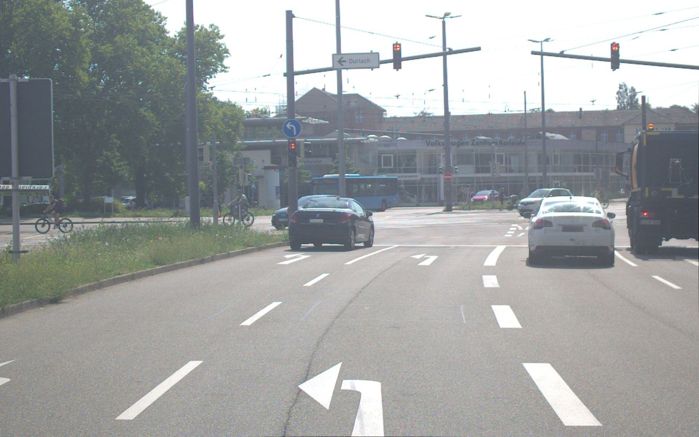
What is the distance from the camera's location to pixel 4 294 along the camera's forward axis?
14.7m

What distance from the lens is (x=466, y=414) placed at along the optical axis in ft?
28.7

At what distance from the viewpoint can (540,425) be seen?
8.48 meters

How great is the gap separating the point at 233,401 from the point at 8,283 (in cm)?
646

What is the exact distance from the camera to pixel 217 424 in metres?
8.33

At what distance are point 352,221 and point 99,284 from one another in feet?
46.4

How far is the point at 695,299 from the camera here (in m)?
18.3

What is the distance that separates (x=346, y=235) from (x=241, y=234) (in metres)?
2.80

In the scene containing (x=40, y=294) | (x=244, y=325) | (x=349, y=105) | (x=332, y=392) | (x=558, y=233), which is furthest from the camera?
(x=349, y=105)

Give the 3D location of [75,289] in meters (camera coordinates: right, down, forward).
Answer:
(-3.71, 1.02, 17.05)

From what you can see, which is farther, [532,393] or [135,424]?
[532,393]

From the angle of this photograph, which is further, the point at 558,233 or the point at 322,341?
the point at 558,233

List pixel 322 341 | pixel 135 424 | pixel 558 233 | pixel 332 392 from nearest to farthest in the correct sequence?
pixel 135 424, pixel 332 392, pixel 322 341, pixel 558 233

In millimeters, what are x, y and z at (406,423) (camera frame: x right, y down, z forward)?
(402, 1407, 8449)

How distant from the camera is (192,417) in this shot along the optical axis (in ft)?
28.1

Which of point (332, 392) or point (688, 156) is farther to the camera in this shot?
point (688, 156)

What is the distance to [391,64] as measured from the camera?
3962cm

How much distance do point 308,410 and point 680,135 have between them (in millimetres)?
23624

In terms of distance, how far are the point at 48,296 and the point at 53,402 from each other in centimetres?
763

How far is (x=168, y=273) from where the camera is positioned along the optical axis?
2262 centimetres

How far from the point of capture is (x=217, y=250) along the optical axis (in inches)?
1043

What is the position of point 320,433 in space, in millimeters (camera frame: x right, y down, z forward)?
(-175, 1406, 8038)

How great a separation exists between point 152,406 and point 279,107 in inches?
1226
